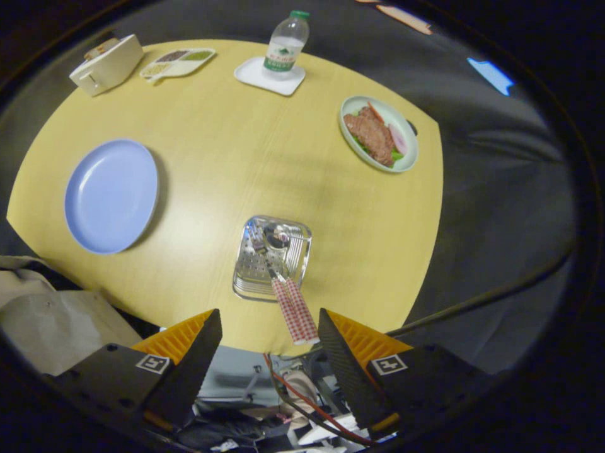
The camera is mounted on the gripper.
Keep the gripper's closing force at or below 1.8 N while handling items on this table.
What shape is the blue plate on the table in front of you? It is round, though it looks a bit oval from your camera's angle.
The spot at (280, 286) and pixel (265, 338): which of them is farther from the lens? Pixel (265, 338)
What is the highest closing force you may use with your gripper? 1.8 N
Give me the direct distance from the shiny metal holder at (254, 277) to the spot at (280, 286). 0.075m
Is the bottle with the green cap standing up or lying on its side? The bottle is standing upright.
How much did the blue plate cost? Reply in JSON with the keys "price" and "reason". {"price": null, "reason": "The photo can't show what the plate cost."}
